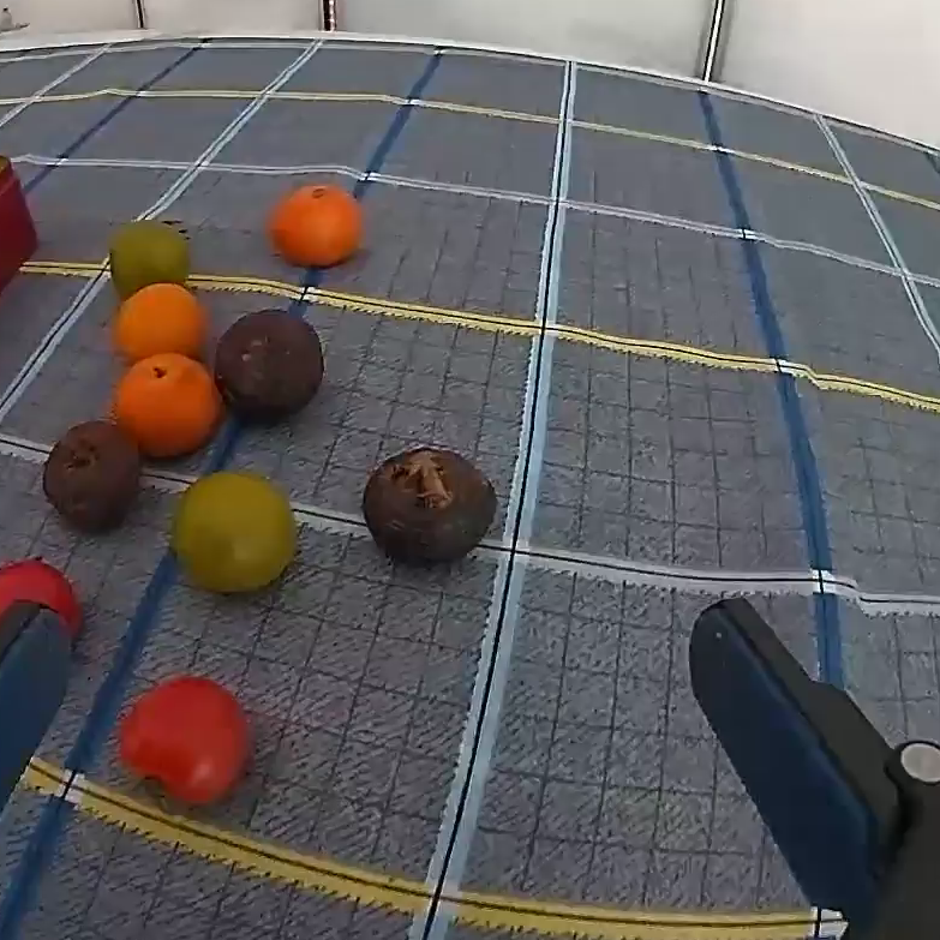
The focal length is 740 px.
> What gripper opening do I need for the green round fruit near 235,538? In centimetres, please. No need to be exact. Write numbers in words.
Four centimetres.
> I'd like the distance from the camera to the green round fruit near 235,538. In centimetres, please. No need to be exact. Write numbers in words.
Twenty centimetres.
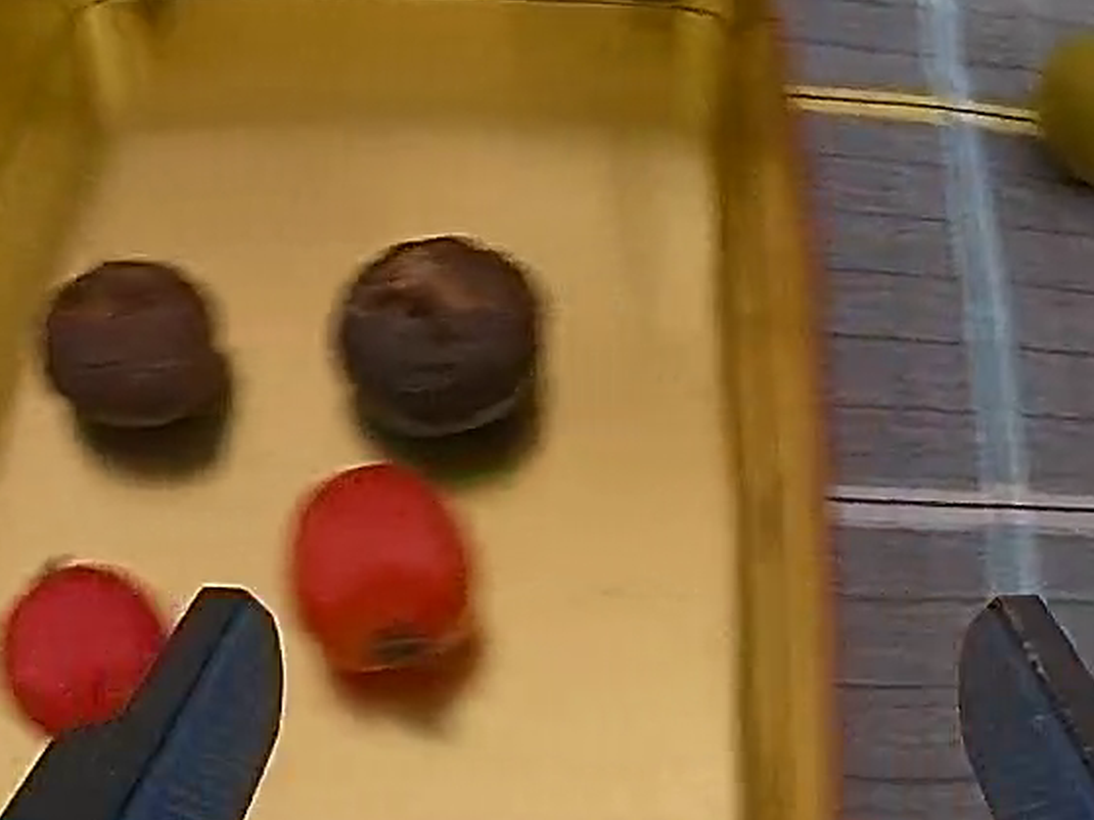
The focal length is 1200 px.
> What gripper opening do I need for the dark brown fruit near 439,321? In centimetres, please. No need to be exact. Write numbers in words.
Four centimetres.
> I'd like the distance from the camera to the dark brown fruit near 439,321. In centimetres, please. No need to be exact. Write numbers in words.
Twenty-one centimetres.
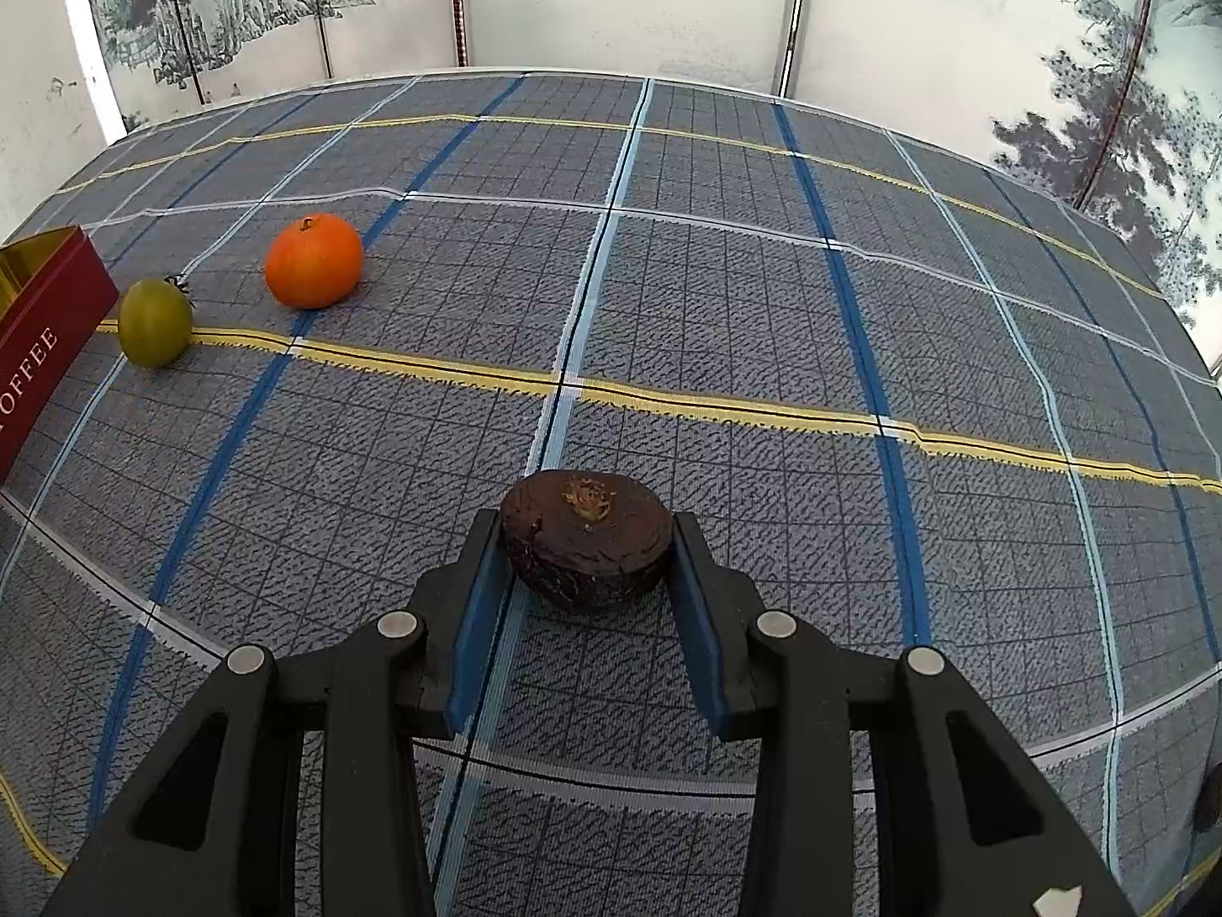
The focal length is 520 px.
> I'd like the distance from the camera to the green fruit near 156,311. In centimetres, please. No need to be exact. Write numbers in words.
Fifteen centimetres.
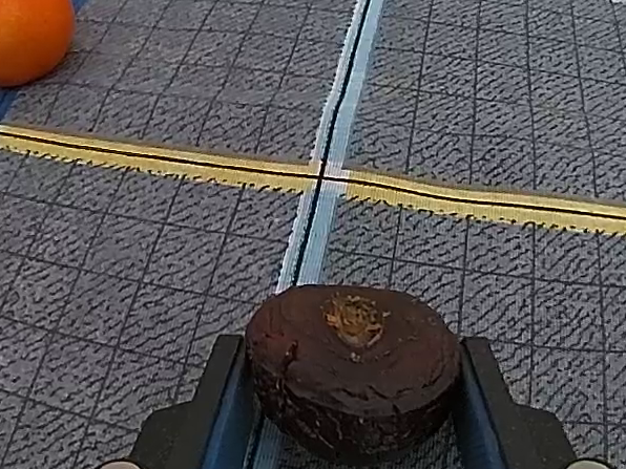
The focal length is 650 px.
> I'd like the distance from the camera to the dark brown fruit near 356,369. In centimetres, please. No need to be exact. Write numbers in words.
Ten centimetres.
